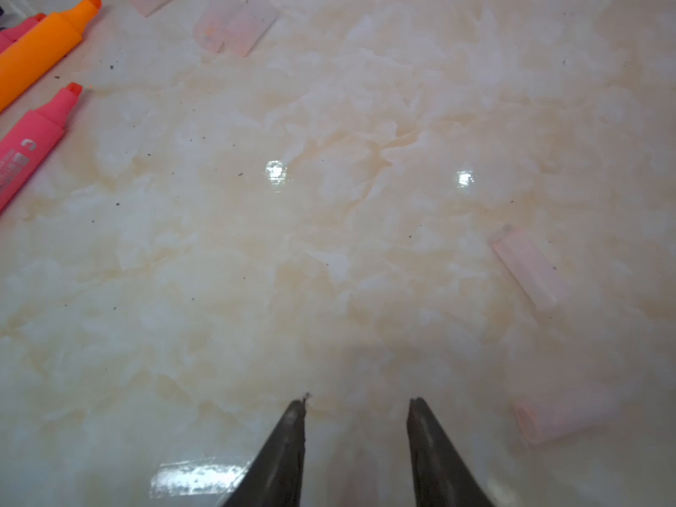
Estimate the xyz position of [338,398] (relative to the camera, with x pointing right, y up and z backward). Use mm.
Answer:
(1, -60, -126)

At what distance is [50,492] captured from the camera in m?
0.125

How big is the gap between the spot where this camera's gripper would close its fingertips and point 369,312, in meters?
0.049

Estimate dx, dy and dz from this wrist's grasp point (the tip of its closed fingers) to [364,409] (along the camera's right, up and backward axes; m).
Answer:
(0.007, -0.013, -0.030)

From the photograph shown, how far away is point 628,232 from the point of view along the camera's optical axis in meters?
0.137

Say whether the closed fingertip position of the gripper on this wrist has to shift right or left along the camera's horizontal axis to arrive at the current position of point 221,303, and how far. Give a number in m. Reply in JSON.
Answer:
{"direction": "left", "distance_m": 0.061}

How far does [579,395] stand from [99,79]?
0.307 m

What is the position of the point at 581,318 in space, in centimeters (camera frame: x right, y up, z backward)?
(11.6, -2.9, -12.8)

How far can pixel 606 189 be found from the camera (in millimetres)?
144

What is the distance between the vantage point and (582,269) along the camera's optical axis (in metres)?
0.134

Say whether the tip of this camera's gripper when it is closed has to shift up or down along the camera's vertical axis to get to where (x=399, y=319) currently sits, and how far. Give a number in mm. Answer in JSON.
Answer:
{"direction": "up", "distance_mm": 21}

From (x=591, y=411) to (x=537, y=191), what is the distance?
101 millimetres

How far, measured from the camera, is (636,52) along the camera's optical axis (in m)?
0.168

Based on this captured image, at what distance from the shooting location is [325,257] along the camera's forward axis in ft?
0.474

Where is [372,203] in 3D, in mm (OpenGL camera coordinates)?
(19, 25, -151)

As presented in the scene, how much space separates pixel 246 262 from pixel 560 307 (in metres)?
0.155

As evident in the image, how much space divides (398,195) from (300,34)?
0.123 metres

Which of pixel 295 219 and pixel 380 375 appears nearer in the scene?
pixel 380 375

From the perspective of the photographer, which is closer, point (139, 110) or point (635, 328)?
point (635, 328)

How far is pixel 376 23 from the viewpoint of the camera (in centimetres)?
18.5

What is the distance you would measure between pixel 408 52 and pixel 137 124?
16.9 centimetres

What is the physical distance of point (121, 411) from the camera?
0.132 m

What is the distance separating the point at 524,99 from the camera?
163 millimetres

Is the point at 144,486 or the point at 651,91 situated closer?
the point at 144,486

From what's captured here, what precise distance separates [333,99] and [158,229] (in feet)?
0.391
